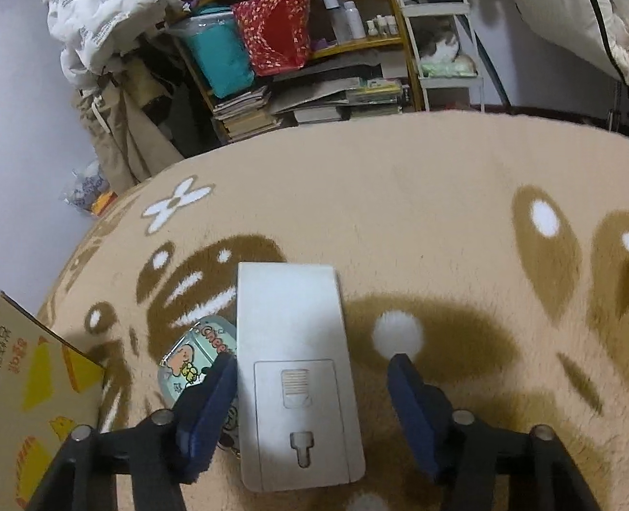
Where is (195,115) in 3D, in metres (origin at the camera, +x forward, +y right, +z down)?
(0.991, -0.451, -0.549)

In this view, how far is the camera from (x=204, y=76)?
816 mm

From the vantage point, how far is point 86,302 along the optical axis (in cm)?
24.0

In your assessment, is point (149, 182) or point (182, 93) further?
point (182, 93)

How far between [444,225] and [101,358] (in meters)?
0.268

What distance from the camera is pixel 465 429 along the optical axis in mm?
63

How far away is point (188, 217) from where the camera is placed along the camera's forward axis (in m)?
0.263

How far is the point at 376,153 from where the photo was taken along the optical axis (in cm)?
24.3

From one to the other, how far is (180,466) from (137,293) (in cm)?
19.3

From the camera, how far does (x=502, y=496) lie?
0.229 feet

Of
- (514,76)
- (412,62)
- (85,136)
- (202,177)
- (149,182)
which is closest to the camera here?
(202,177)

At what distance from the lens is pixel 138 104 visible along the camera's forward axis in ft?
2.631

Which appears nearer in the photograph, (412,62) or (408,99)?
(412,62)

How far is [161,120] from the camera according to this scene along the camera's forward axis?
90.9 cm

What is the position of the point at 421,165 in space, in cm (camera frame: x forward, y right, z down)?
(21.4, 8.3, -7.1)

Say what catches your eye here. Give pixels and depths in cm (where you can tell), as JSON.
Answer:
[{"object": "brown-patterned beige blanket", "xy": [458, 203], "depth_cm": 17.6}, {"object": "small cartoon-print case", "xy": [198, 353], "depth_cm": 13.4}, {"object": "box", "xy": [9, 396]}]

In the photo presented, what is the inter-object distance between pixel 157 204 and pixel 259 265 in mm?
246
